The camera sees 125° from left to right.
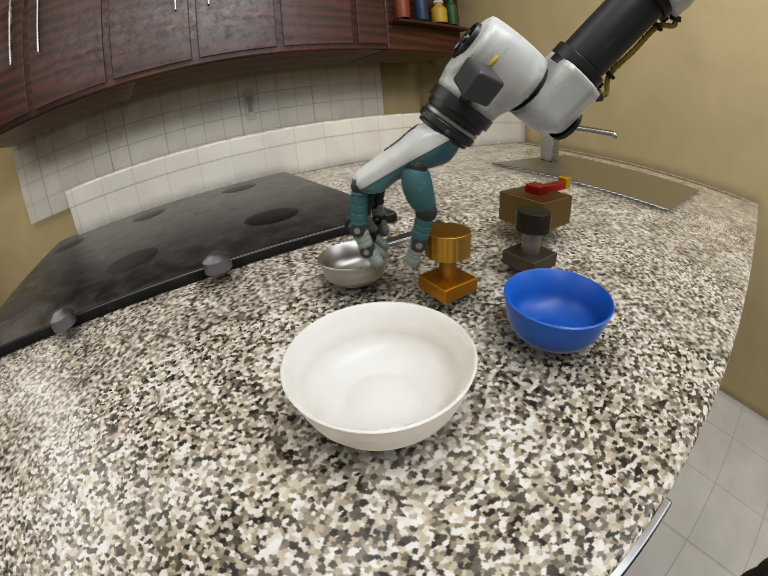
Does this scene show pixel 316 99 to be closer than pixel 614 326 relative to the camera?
No

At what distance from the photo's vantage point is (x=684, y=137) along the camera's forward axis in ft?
3.377

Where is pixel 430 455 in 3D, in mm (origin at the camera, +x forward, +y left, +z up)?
(227, -33, -117)

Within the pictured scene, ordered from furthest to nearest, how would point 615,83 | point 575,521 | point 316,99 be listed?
point 316,99
point 615,83
point 575,521

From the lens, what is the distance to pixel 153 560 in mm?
147

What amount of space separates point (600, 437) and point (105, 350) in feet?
1.780

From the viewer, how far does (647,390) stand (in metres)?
0.244

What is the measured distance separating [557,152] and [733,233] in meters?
0.736

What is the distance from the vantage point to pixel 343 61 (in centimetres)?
190.7

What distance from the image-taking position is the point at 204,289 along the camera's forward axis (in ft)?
1.570

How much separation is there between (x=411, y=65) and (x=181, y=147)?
1738 millimetres

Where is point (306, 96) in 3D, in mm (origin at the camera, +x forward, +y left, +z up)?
(2014, 500, 1236)

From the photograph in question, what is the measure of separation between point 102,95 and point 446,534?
189.7 centimetres

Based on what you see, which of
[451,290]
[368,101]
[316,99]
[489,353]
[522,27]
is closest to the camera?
[489,353]

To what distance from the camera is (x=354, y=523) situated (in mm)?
185

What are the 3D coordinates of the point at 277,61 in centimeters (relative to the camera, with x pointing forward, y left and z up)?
(155.9, 56.9, 121.0)

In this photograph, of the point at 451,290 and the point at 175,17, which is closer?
the point at 451,290

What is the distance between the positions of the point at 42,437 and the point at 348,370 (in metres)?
0.344

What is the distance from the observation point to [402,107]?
241.8 cm

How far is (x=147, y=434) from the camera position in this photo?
244mm

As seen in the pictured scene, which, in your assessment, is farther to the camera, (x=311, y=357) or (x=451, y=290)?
(x=451, y=290)

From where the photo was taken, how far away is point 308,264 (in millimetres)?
522

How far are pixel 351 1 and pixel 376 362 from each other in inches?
74.42
